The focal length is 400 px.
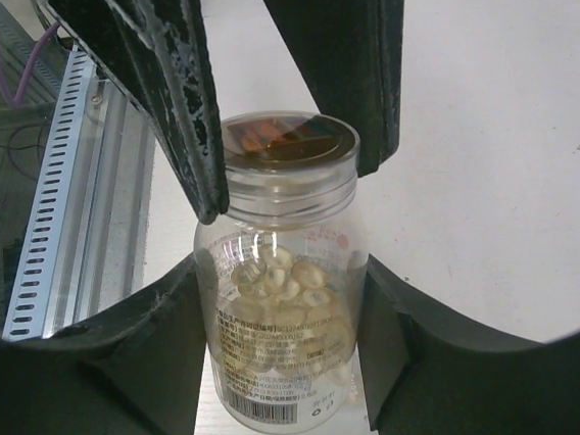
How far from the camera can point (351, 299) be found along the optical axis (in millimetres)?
112

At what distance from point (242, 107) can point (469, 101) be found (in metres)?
0.233

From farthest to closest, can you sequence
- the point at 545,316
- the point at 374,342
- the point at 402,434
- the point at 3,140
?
the point at 3,140 → the point at 545,316 → the point at 374,342 → the point at 402,434

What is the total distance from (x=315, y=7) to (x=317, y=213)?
0.049 metres

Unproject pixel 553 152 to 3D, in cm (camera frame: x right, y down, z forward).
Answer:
(24.5, -6.0, 36.6)

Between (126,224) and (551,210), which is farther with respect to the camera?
(126,224)

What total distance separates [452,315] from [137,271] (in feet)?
1.078

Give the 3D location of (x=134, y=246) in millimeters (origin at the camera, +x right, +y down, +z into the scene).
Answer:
(-147, 27, 374)

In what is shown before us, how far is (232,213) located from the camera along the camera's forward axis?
0.090 metres

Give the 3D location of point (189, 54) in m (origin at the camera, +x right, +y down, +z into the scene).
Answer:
(-0.017, -0.028, 0.068)

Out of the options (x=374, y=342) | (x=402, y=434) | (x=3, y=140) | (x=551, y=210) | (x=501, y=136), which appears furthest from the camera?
(x=3, y=140)

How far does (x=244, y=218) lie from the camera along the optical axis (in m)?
0.090

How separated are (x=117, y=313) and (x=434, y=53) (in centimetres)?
43.9

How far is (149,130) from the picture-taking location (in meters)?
0.428

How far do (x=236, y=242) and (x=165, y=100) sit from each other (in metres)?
0.035

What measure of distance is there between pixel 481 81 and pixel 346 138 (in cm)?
38.2

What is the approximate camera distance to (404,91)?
1.346 ft

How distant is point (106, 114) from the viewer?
1.454 feet

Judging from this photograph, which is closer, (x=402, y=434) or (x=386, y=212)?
(x=402, y=434)

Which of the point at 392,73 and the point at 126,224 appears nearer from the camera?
the point at 392,73

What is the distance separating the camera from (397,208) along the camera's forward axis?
0.359 m

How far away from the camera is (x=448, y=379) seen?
62 millimetres

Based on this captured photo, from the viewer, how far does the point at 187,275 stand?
0.113 meters
